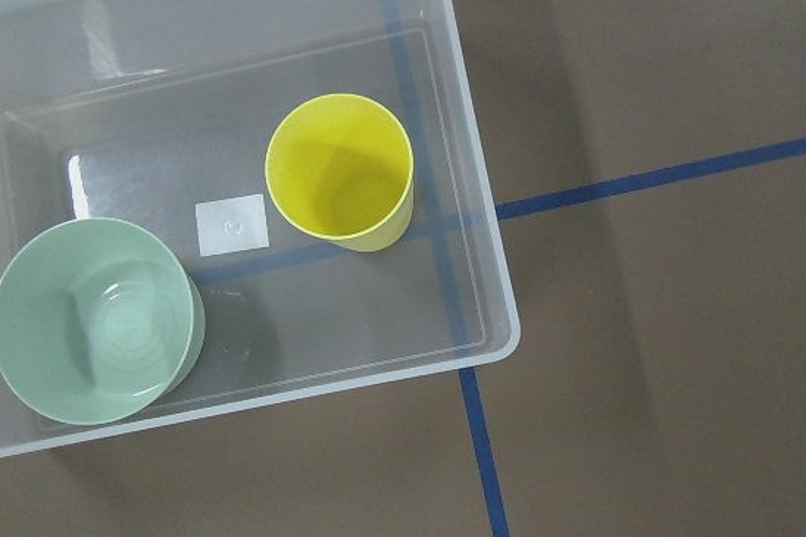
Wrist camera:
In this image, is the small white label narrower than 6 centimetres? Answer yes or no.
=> yes
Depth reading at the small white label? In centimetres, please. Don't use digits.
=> forty-four centimetres
